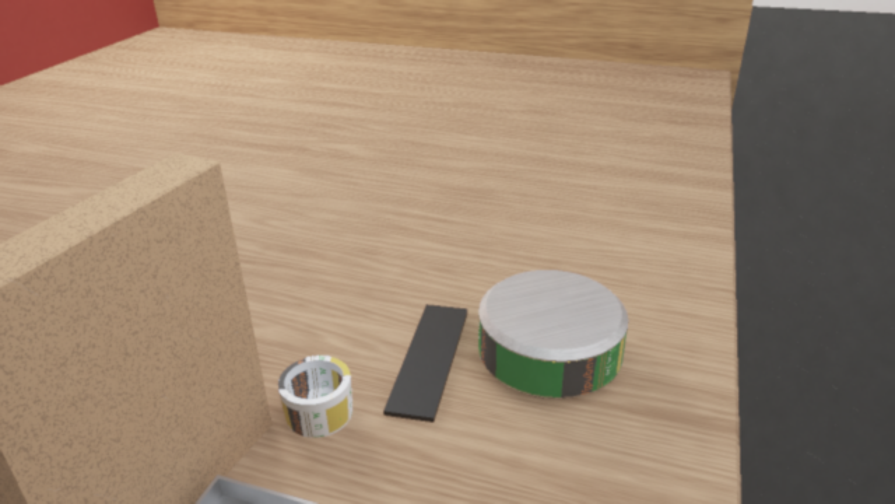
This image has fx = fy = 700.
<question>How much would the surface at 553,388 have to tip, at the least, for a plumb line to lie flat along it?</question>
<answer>0 deg</answer>
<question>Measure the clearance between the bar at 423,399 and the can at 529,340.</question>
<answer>1.3 cm</answer>
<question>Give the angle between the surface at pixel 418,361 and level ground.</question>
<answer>0 deg</answer>
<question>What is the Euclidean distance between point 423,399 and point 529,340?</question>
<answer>6.6 cm</answer>
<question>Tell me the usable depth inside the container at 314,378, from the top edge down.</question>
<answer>2.0 cm</answer>
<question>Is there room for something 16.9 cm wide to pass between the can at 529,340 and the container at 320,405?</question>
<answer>no</answer>
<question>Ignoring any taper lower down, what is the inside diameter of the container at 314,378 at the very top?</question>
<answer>3.1 cm</answer>
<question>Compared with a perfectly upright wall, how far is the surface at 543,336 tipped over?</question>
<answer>90 deg</answer>
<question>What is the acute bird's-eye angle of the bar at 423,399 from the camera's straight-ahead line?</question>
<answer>12 deg</answer>
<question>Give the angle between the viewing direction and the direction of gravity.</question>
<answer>59 deg</answer>
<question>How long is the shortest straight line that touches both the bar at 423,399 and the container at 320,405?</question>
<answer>1.7 cm</answer>
